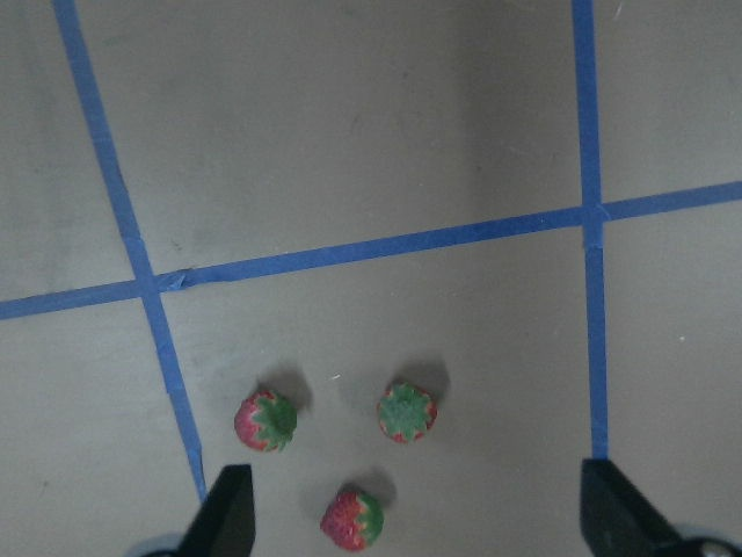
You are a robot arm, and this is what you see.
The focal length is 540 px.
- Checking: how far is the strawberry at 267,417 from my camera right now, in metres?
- The strawberry at 267,417 sits about 0.279 m away.
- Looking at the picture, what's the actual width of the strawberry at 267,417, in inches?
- Roughly 1.2 in.
